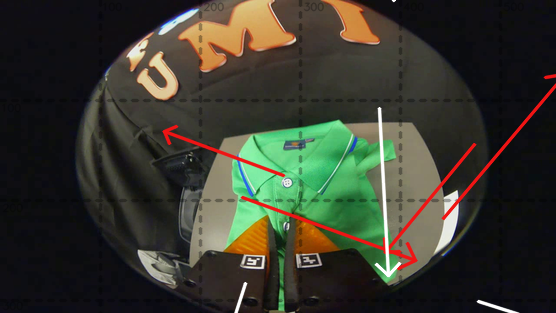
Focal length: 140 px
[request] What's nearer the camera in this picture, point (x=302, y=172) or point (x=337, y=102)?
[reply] point (x=302, y=172)
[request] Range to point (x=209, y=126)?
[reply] 0.683 metres
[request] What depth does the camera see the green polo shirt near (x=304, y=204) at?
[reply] 0.139 metres
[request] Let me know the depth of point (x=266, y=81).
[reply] 0.452 metres
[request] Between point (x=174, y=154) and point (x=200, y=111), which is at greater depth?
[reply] point (x=200, y=111)
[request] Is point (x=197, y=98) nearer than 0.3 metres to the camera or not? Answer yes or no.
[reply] no
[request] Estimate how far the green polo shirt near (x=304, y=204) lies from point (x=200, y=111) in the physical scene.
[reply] 0.707 metres
